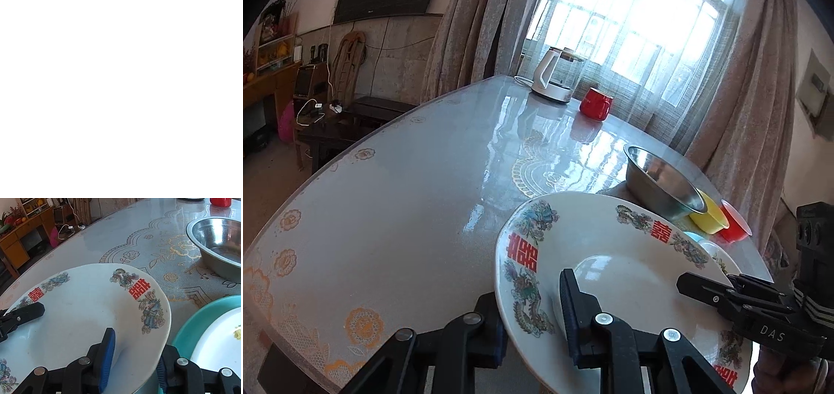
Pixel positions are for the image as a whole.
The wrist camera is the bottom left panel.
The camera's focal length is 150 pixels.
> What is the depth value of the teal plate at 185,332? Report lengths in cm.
Close to 13.8cm.
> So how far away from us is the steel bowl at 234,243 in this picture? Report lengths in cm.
Somewhere near 20.7cm.
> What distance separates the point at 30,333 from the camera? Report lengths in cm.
Approximately 16.4cm.
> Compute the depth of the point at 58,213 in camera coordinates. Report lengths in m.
Approximately 1.915m.
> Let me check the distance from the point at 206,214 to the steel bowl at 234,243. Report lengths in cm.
Straight line: 22.5cm.
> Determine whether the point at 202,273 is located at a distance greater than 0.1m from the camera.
yes
